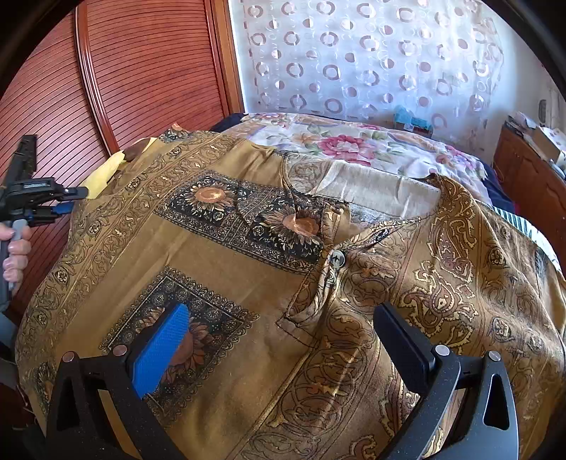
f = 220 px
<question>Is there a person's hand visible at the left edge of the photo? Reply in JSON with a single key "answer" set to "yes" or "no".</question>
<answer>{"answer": "yes"}</answer>
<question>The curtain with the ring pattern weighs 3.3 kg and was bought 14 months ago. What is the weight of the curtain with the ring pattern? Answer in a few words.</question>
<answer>3.3 kg</answer>
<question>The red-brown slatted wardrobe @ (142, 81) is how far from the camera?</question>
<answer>0.531 m</answer>
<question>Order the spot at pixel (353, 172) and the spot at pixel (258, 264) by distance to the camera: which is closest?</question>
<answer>the spot at pixel (258, 264)</answer>
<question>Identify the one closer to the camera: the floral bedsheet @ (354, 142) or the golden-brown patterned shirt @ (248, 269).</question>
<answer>the golden-brown patterned shirt</answer>
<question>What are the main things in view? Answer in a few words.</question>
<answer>Patterned brown garment, bed, curtain, slatted doors, wooden cabinet, grippers, hand</answer>
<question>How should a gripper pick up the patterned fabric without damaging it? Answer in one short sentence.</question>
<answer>Pinch a loose fold gently and lift it slowly so the fabric doesn't snag or tear.</answer>
